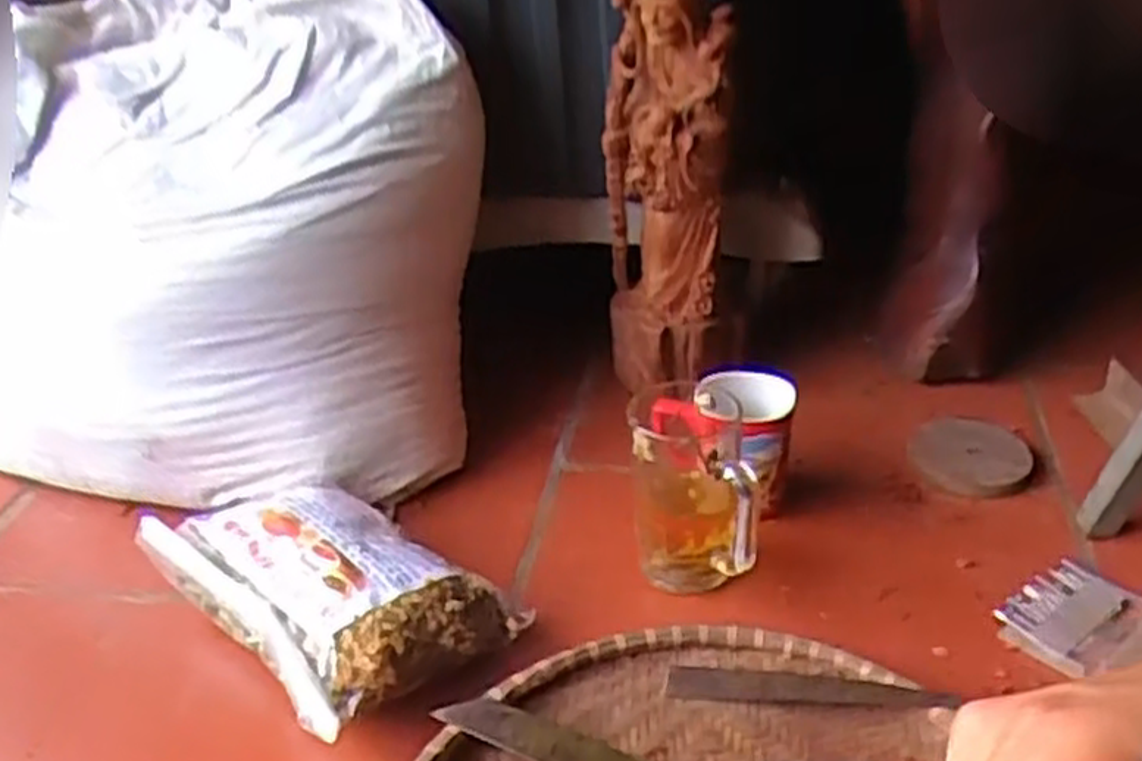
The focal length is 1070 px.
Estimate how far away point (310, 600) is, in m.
0.652
